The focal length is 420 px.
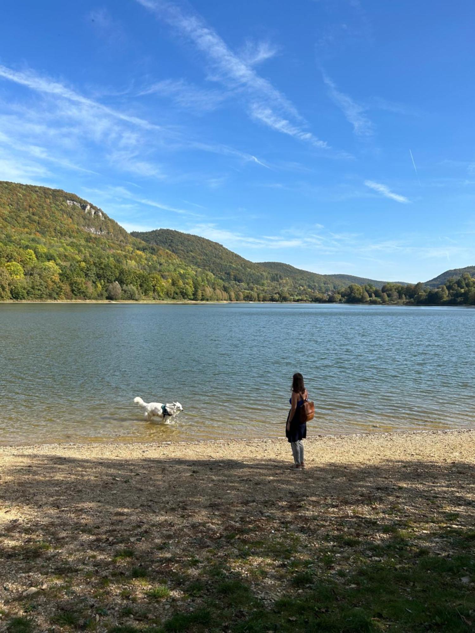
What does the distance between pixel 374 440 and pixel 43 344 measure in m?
32.5

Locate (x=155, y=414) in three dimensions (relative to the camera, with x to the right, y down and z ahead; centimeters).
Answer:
(-310, 371, 1573)

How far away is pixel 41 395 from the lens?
19797 millimetres

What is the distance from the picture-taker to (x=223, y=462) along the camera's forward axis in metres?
11.1

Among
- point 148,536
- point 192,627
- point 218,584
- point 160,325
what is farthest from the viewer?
point 160,325

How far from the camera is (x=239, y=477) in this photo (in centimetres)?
987

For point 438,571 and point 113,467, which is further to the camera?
point 113,467

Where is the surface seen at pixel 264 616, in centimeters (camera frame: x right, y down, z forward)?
(30, 328, 457)

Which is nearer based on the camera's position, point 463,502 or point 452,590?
point 452,590

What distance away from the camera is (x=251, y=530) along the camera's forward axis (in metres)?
6.83

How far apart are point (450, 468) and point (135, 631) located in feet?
29.6

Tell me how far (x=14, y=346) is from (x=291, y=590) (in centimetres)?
3625

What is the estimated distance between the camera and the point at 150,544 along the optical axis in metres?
6.28

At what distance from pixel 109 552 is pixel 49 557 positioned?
2.67 feet

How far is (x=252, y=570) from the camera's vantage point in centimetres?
555

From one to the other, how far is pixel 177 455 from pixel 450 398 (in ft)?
48.3

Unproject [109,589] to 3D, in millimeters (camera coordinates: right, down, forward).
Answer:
(-1576, 3349, 5125)

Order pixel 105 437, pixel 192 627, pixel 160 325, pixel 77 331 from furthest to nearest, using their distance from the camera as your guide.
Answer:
pixel 160 325
pixel 77 331
pixel 105 437
pixel 192 627

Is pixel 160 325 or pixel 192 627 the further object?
pixel 160 325

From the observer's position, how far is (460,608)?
4523 mm

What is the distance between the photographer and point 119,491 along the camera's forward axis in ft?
28.4

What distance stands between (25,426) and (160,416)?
4864mm

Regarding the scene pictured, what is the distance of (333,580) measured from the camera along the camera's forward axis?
17.4ft
